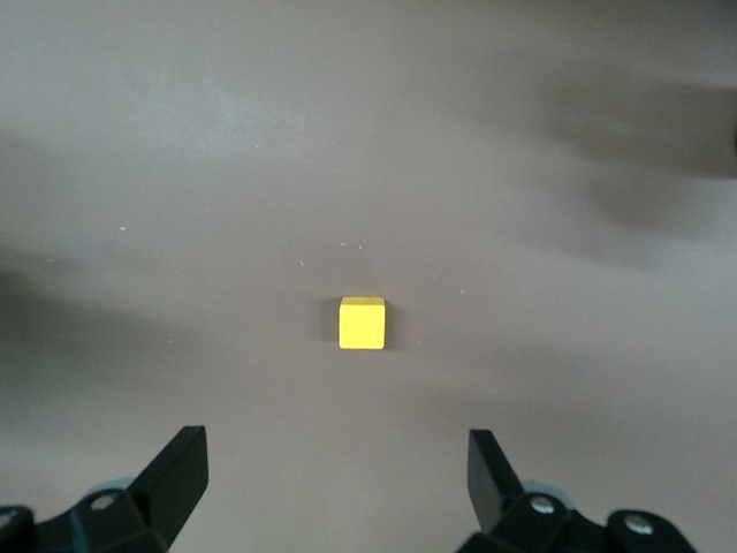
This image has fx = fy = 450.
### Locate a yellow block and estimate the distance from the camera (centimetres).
(362, 323), 48.5 cm

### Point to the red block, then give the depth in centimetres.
The camera can't see the red block from here.

